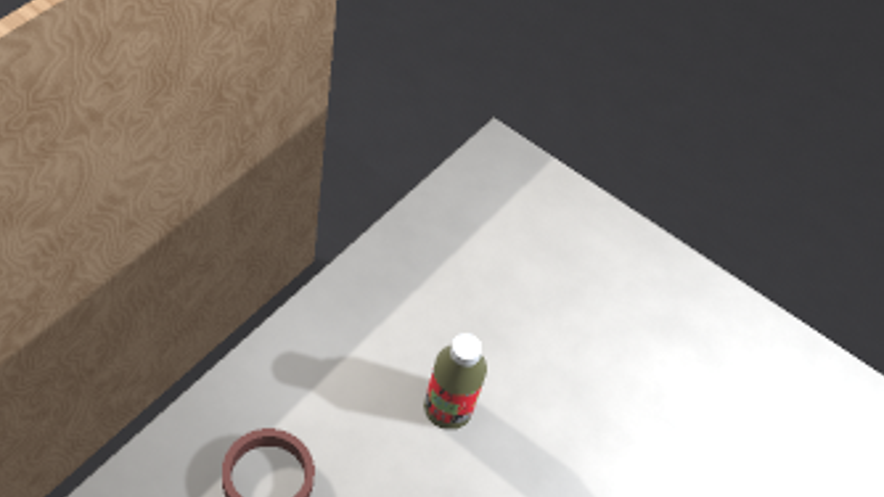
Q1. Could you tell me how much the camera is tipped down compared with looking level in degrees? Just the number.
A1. 53

